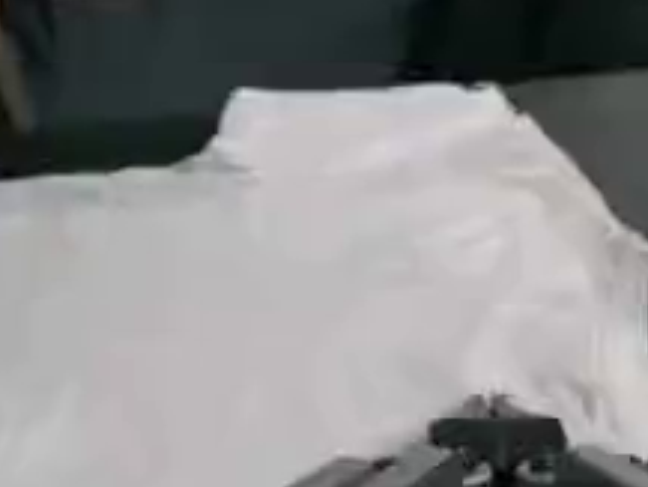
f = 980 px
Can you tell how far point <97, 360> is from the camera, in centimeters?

About 44.4 centimeters.

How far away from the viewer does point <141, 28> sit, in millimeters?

The camera is 3979 millimeters from point <141, 28>.

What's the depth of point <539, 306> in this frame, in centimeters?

It's about 42.1 centimeters away.

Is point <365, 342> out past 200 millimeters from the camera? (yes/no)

Yes

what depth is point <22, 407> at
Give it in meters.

0.418 meters or so.

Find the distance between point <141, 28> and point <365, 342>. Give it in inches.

The distance is about 147.4 inches.

